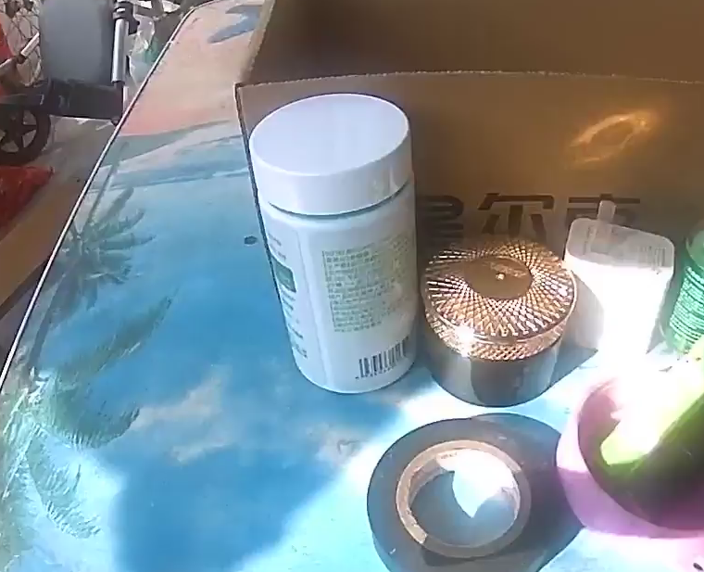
I want to know how far pixel <702, 277> is from the camera. Report lengths in mm. Format: JSON
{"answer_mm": 249}
How far apart, point to point, are pixel <570, 430> and pixel <170, 262>? Report lengths in mm. Format: JSON
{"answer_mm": 220}
Tell me the distance from the camera to pixel <470, 352>. Report lengths in mm. Format: JSON
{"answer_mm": 247}
Depth check: is pixel <170, 262> in front of pixel <556, 186> from the camera's point of view? Format: JSON
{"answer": false}
closer to camera: pixel <677, 281> or pixel <19, 313>? Format: JSON
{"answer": "pixel <677, 281>"}
How far from the camera would you say pixel <570, 430> is? Report lengths in mm. Format: JSON
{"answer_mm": 225}
Report the point-to-point distance between pixel <677, 281> and pixel <19, 313>. Report lengths in mm. Format: JSON
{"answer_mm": 811}
